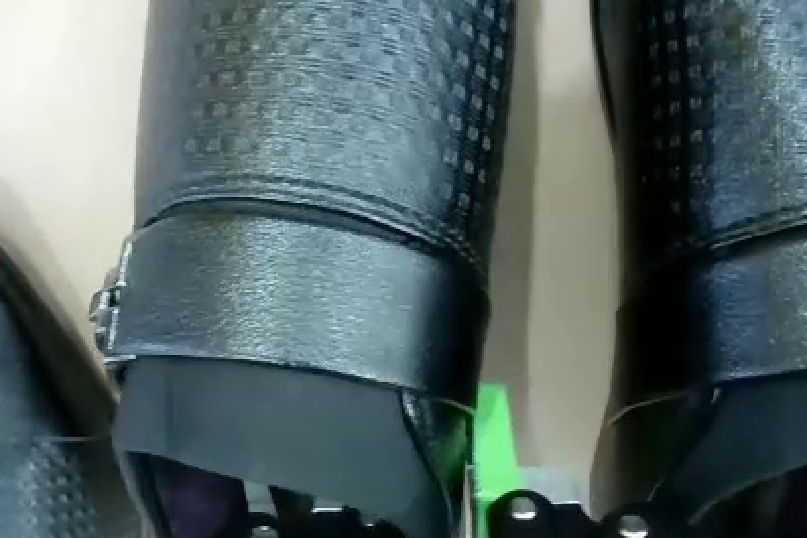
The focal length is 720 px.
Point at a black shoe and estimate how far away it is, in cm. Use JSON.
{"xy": [292, 316], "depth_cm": 10.3}
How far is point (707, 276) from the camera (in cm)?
11.7
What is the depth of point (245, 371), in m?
0.10
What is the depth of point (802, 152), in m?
0.11
